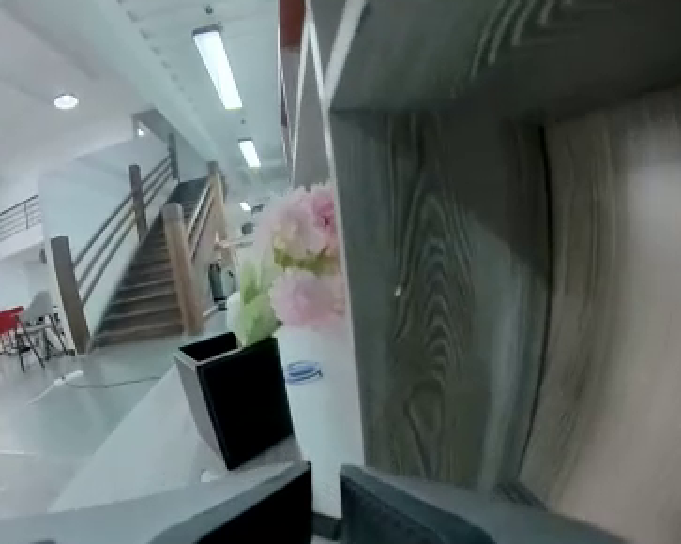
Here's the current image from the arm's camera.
What's the camera's distance to pixel (100, 271)? Answer in cm. Reply in plain English.
Answer: The depth of pixel (100, 271) is 297.9 centimetres.
Estimate the distance from the camera to the black vase at (239, 398). Answer in cm. Reply in plain English.
Answer: The black vase at (239, 398) is at a depth of 24.5 centimetres.
What's the camera depth reading for pixel (299, 284)? Answer in cm. Reply in plain English.
Answer: Looking through the camera, pixel (299, 284) is about 20.6 centimetres away.
Judging from the image, how far is the black vase at (239, 398) from pixel (299, 284)? Answer in cm. Reply in plain English.
Answer: The distance separating the black vase at (239, 398) and pixel (299, 284) is roughly 13.6 centimetres.
the depth at pixel (349, 145)? Answer in cm. Reply in plain English.
Answer: Pixel (349, 145) sits 13.3 centimetres from the camera.
How far away from the viewer does pixel (445, 128) sit? Answer in cm. Reply in plain English.
Answer: The distance between the lens and pixel (445, 128) is 14.6 centimetres.
How far back from the lens is pixel (453, 226)? Answer in cm. Reply in plain English.
Answer: Looking through the camera, pixel (453, 226) is about 14.6 centimetres away.
